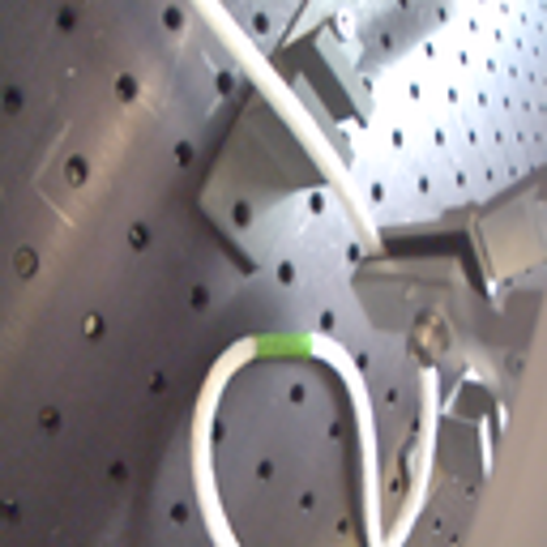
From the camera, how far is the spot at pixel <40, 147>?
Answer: 0.101 m
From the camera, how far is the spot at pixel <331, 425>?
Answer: 0.159 m
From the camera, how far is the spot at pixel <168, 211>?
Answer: 0.122 m
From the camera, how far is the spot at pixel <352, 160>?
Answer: 0.125 m
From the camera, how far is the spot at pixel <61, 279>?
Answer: 0.105 m
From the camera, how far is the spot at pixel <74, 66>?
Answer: 0.104 m
